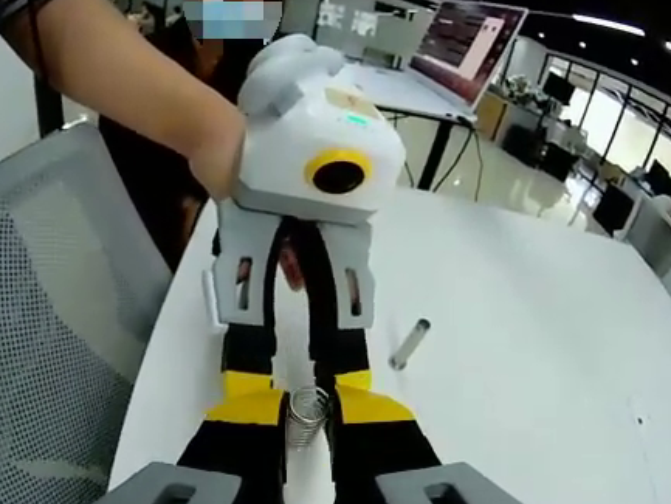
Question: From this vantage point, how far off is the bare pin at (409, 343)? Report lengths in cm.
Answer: around 26 centimetres

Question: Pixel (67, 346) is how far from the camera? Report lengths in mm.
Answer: around 167 millimetres

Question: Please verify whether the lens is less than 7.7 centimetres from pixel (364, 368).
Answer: no

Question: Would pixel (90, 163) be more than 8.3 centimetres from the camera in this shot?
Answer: yes

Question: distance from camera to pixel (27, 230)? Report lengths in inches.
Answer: around 6 inches

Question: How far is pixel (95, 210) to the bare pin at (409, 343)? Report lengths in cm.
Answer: around 28 centimetres

